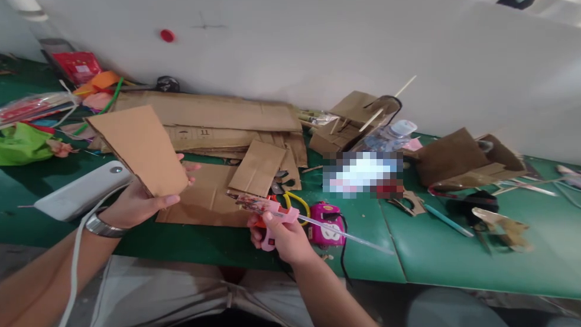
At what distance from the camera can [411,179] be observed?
0.625 metres

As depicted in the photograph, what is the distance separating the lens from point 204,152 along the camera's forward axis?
424 millimetres

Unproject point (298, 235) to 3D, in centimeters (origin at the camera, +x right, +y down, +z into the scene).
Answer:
(1.0, 15.1, 30.0)

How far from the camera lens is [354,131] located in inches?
19.40

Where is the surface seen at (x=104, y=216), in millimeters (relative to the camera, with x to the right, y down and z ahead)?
(-265, 100, 221)

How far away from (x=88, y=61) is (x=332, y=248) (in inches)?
33.63

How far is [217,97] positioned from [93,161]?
0.401 meters

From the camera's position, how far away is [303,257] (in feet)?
0.942

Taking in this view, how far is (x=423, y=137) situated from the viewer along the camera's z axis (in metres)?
0.829

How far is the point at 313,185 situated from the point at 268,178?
120mm

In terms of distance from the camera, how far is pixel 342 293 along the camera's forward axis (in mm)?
289

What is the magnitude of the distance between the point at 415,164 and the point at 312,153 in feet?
1.091

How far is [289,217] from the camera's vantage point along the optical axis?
0.294 metres

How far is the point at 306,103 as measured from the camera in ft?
2.196

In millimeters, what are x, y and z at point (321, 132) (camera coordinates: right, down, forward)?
(74, -103, 489)

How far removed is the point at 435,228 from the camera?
51.3 centimetres

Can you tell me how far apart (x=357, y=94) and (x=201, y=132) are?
1.213ft

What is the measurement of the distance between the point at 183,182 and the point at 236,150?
19.0cm
